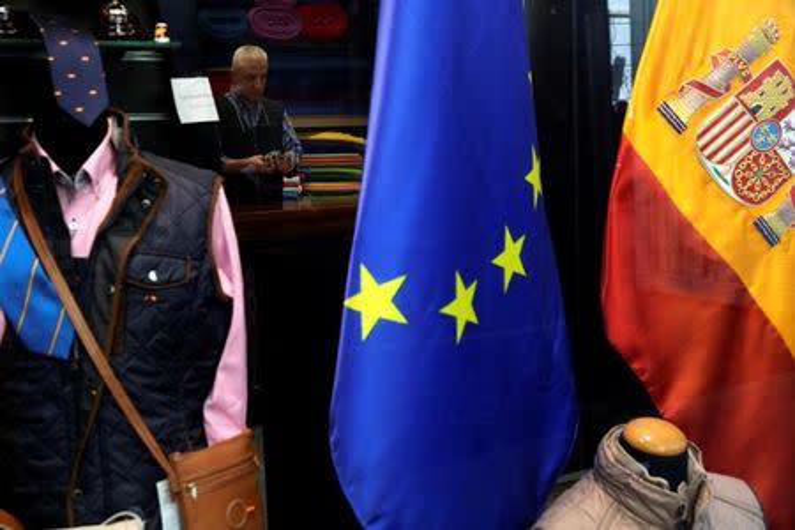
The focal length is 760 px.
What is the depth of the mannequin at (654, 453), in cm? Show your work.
Edge pixels: (627, 421), (686, 478)
Actual size ≈ 16.7 cm
Size in pixels = sqrt((686 - 627)^2 + (478 - 421)^2) = 82 px
Distance from the camera = focal length * actual size / size in pixels = 760 * 16.7 / 82 = 154.8 cm
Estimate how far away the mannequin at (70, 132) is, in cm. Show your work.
Edge pixels: (46, 96), (71, 175)
Actual size ≈ 14.7 cm
Size in pixels = sqrt((71 - 46)^2 + (175 - 96)^2) = 83 px
Distance from the camera = focal length * actual size / size in pixels = 760 * 14.7 / 83 = 134.6 cm
